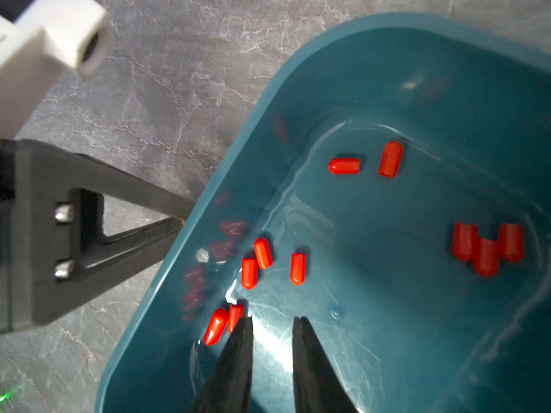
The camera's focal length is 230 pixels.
Camera distance of the surface at (421, 380)?
A) 5 in
B) 8 in
C) 13 in
D) 3 in

A) 5 in

I want to know how far the surface at (278, 198) is from the camera.
A) 4 in
B) 10 in
C) 6 in

C) 6 in

Checking: how far is the surface at (278, 198) from the surface at (166, 103)?

5 in.

